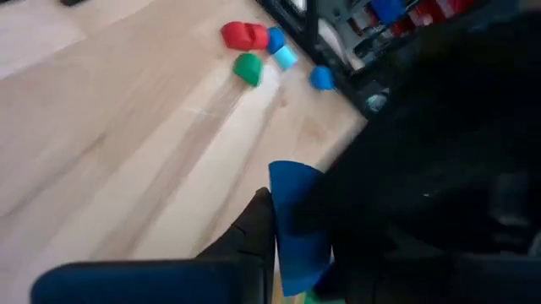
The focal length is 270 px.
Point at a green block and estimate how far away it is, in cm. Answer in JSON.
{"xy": [248, 63], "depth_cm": 34.2}
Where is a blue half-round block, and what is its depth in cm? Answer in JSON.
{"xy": [319, 75], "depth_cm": 45.4}
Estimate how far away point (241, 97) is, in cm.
32.9
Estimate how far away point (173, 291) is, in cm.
3.7
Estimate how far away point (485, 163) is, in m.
0.071
